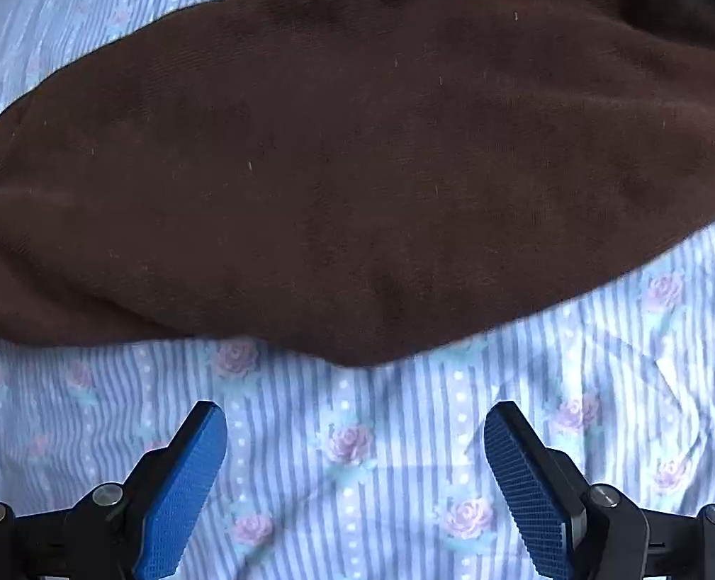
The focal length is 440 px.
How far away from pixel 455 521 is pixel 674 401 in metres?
0.115

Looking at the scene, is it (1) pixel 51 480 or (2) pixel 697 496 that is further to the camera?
(1) pixel 51 480

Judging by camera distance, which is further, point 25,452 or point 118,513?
point 25,452

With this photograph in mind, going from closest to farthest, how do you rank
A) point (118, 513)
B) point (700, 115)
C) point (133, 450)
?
1. point (118, 513)
2. point (700, 115)
3. point (133, 450)

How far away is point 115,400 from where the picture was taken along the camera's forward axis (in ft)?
0.668

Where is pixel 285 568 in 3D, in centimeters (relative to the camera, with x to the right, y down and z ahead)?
(-3.4, 13.3, 17.9)

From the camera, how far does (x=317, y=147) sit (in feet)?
0.576

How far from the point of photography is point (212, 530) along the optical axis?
187 millimetres

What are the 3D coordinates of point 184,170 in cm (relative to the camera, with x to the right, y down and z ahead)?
(-7.7, -5.3, 18.1)

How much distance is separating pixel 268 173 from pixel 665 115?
0.588ft

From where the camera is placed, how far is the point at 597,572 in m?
0.052

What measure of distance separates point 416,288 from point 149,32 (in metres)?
0.183

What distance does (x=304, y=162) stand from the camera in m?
0.176

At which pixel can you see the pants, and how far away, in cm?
(383,154), 17.2 cm

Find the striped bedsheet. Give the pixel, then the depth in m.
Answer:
(418, 508), 0.174 m

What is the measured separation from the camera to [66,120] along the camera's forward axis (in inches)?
7.21

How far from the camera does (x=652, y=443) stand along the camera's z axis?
16.0 cm

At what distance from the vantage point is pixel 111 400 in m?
0.204

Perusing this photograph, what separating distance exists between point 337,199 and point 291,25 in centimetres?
9.6
